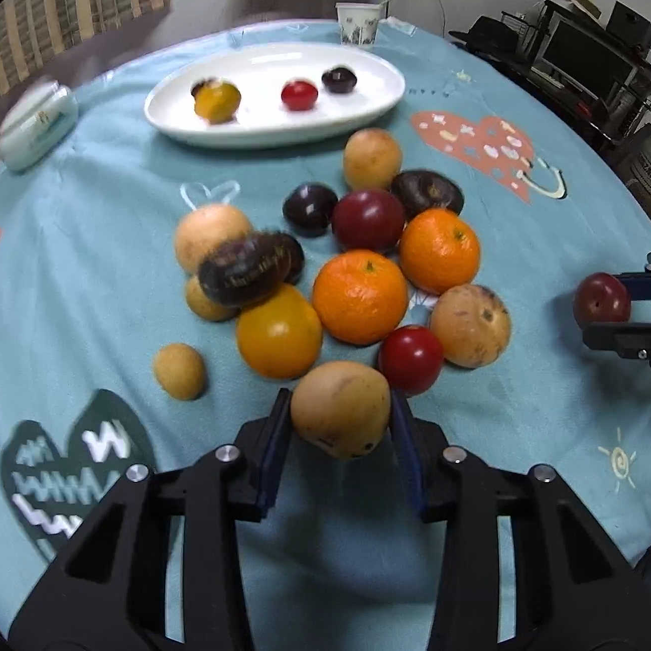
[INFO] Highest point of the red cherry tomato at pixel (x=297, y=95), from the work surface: 32 millimetres
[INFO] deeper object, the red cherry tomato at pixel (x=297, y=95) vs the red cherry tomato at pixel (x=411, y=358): the red cherry tomato at pixel (x=297, y=95)
